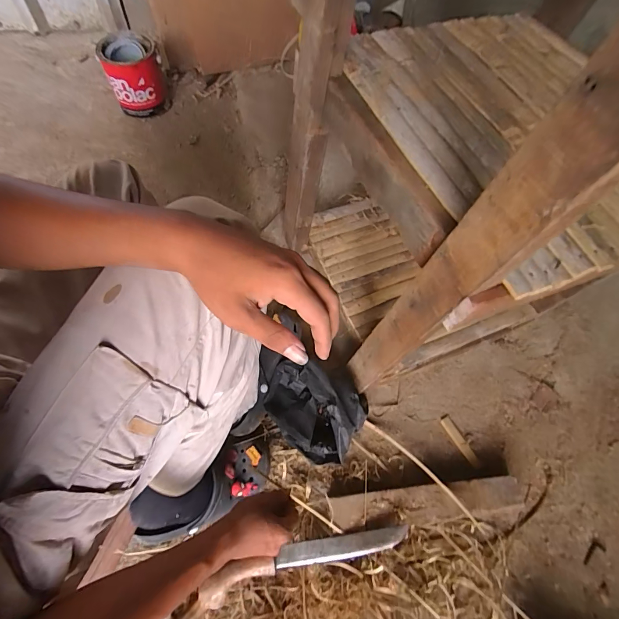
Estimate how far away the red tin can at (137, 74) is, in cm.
101.5
